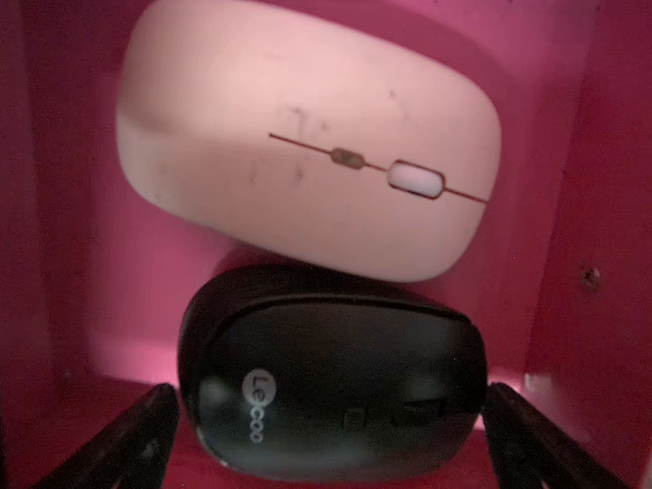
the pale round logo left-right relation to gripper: left
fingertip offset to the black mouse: right by 1 millimetre, up by 17 millimetres, back by 5 millimetres
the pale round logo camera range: 82 millimetres
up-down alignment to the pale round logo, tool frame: up by 15 millimetres
